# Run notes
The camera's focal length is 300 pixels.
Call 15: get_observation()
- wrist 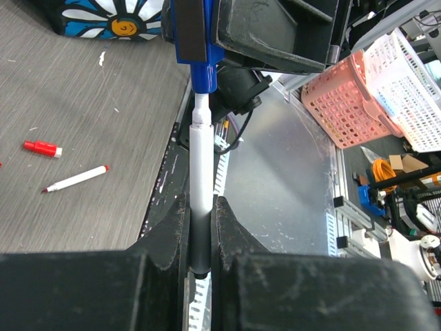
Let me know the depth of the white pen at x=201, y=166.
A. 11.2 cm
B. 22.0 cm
A.
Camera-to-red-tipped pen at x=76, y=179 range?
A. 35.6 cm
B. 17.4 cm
A.
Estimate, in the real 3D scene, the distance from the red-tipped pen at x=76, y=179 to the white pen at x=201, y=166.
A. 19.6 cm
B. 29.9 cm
B.
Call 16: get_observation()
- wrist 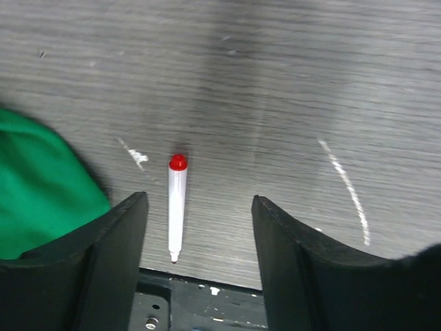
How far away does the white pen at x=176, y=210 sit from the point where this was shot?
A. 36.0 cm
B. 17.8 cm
B.
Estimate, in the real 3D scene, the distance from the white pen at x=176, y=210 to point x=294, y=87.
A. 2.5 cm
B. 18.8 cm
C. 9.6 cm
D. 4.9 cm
C.
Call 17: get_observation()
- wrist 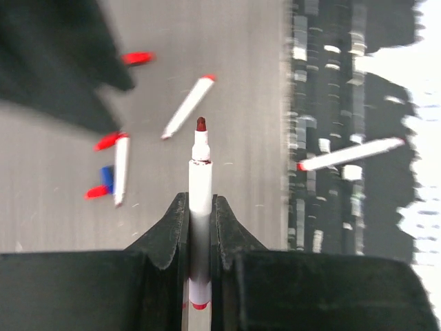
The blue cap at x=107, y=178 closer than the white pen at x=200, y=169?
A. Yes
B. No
B.
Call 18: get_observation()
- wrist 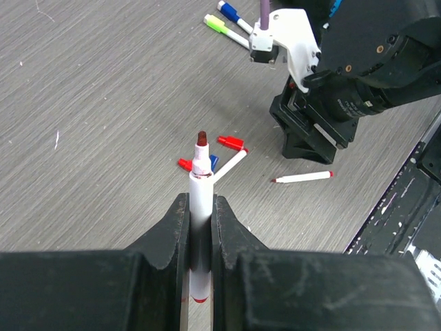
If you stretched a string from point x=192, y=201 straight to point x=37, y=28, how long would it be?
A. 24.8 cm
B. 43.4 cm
B.
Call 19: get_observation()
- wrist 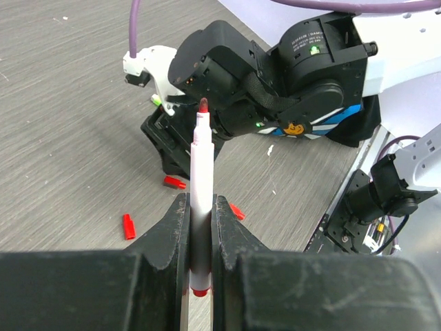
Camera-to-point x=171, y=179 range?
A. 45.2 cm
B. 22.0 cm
A.
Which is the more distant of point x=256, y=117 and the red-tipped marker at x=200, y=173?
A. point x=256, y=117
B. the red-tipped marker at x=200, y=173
A.
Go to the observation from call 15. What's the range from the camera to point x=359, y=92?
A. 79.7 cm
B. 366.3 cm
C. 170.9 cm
A.
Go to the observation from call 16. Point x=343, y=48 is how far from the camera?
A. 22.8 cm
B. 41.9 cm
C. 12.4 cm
C.
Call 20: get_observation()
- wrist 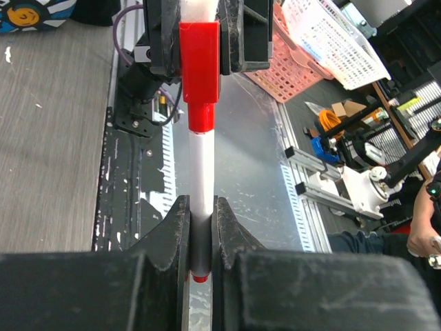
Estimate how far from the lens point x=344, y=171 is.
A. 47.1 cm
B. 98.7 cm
B.
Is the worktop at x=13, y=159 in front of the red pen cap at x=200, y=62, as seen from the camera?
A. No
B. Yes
A.
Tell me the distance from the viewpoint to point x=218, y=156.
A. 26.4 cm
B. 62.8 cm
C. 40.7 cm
B.
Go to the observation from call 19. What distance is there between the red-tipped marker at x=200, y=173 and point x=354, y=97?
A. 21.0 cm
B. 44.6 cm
A.
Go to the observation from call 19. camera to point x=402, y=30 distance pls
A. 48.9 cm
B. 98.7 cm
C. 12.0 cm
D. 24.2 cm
D.
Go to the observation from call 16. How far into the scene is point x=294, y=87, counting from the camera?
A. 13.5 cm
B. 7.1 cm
A.
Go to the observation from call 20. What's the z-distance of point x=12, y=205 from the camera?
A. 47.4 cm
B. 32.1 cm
B.
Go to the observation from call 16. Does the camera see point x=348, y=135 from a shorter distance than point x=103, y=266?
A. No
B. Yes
A.
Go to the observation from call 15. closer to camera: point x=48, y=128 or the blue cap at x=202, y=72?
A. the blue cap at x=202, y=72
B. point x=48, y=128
A.
